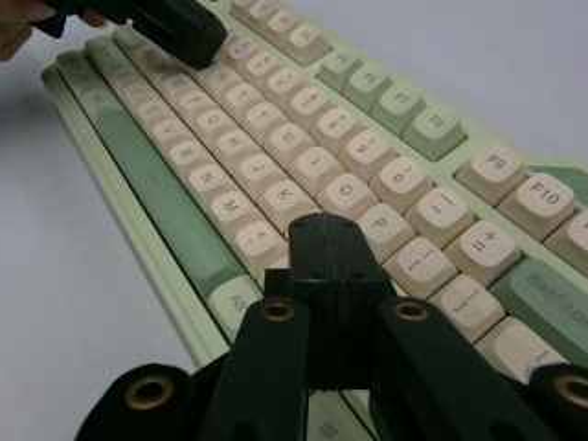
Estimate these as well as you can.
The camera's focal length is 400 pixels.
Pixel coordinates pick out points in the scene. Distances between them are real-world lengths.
distance the point at (89,103) to the point at (100,362) = 129 millimeters
Euclidean the point at (254,72)–the point at (157,90) = 55 millimeters
distance from camera to the point at (89,103) = 202 millimeters
the point at (254,72) depth from viewpoint = 193 millimeters
real distance the point at (524,287) to the point at (193,179) = 123 millimeters
viewer distance to the point at (524,287) = 119 millimeters
